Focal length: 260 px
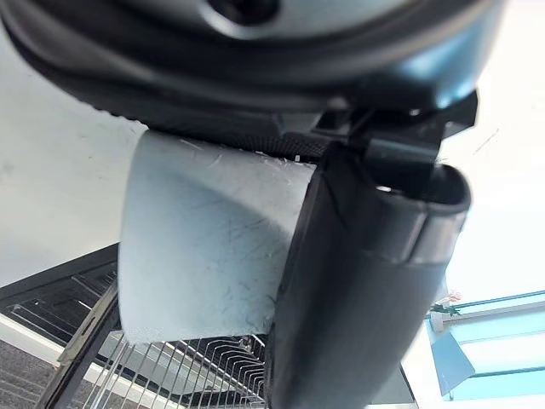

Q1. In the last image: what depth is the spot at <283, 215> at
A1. 8.2 centimetres.

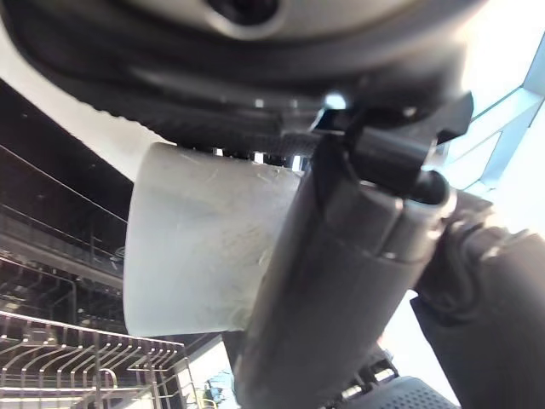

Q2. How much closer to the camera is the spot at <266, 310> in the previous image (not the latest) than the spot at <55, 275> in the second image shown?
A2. 18.8 centimetres.

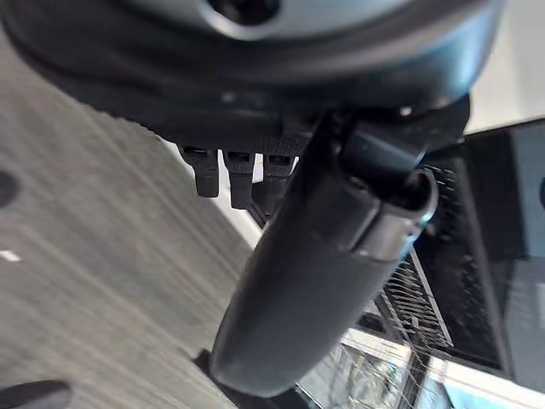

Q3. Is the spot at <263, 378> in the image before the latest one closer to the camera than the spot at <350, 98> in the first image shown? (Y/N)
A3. N.

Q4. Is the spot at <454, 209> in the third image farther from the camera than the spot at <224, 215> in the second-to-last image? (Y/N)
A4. Y.

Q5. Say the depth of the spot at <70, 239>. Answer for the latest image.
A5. 54.4 centimetres.

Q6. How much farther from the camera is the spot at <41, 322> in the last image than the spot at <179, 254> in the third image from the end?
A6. 42.8 centimetres.

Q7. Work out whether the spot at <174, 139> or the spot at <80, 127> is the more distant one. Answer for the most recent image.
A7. The spot at <80, 127>.

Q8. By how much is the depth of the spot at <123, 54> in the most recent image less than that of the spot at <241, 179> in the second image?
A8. 3.7 centimetres.

